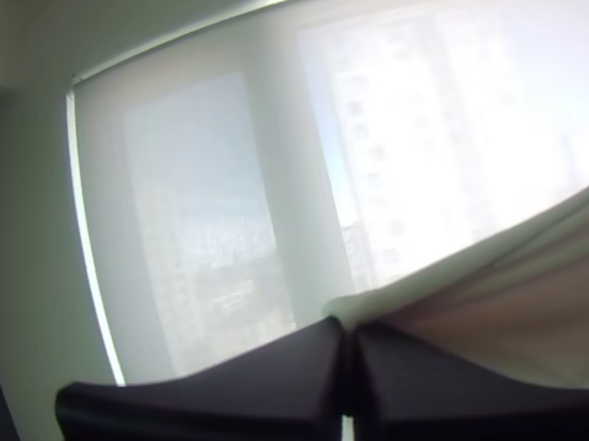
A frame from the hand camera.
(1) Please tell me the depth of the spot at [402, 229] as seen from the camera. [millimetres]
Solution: about 835 millimetres
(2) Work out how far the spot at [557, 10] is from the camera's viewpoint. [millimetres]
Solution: about 728 millimetres
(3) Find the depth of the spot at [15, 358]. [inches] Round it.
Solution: about 45 inches
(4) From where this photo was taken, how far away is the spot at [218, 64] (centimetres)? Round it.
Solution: about 95 centimetres
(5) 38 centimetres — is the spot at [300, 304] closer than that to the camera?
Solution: no
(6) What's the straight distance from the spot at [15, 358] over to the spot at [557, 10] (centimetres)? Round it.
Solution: about 184 centimetres
